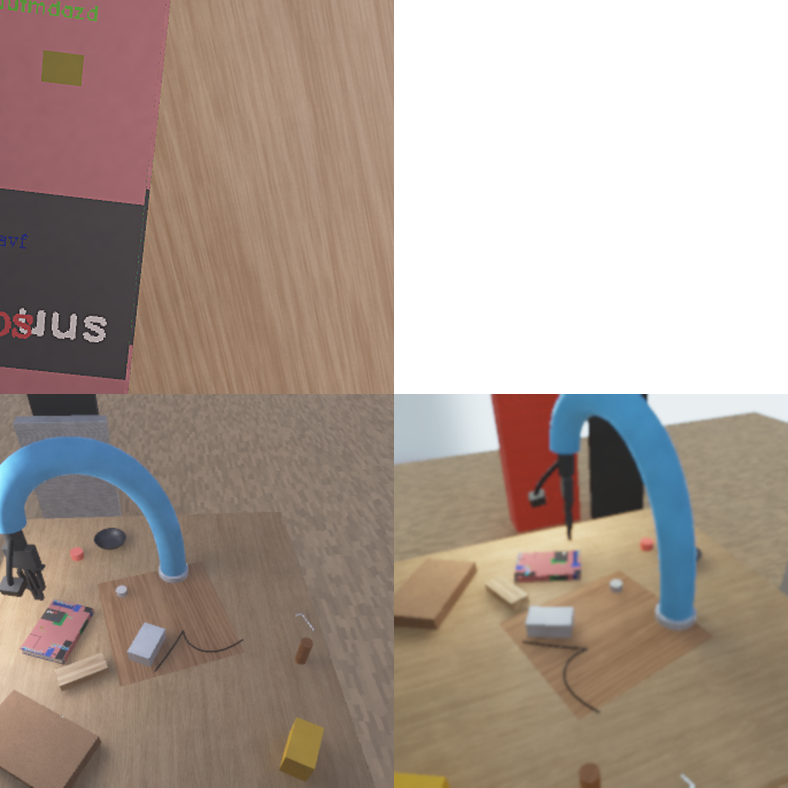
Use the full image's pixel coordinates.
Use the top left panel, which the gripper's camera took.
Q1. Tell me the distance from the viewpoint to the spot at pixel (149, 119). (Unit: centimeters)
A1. Close to 14.1 cm.

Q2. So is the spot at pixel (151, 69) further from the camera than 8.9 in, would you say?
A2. no

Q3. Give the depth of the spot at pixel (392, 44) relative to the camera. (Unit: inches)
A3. The spot at pixel (392, 44) sits about 6.3 in away.

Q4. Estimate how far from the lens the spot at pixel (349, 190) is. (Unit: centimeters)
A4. Somewhere near 16.4 cm.

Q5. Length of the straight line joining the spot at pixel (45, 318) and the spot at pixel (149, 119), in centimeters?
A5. approx 4.7 cm

